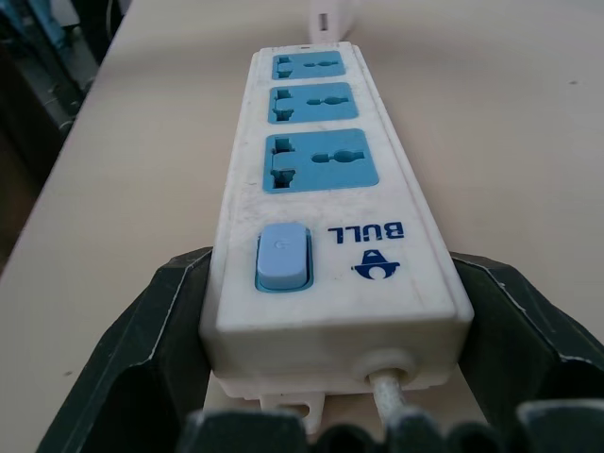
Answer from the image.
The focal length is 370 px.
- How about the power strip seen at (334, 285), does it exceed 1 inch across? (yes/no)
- Yes.
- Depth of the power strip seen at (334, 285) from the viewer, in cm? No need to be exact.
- 8 centimetres.
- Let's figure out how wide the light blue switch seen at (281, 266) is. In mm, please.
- 10 millimetres.
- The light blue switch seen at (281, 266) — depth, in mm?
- 76 millimetres.
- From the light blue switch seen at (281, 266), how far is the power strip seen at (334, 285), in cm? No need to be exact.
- 1 centimetre.
